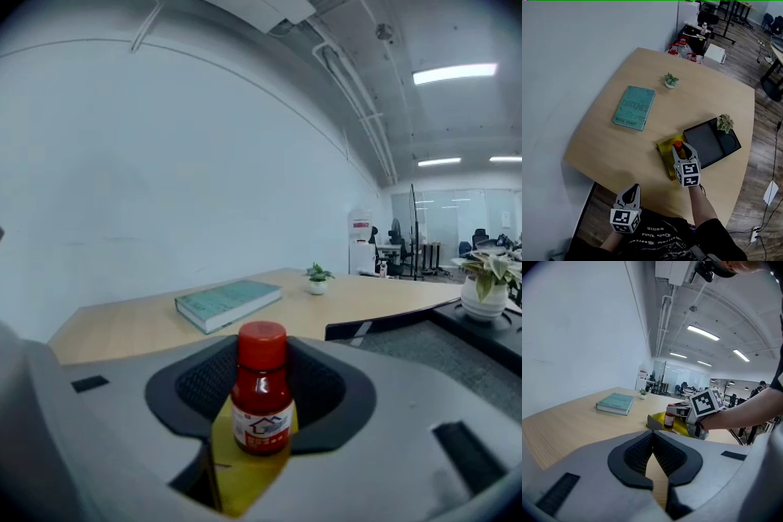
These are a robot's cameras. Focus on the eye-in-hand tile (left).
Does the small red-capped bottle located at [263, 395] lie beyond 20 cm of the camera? no
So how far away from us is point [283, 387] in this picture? 0.09 m
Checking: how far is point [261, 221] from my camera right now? 0.91 m
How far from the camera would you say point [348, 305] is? 0.37 m
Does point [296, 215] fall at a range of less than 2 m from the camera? yes
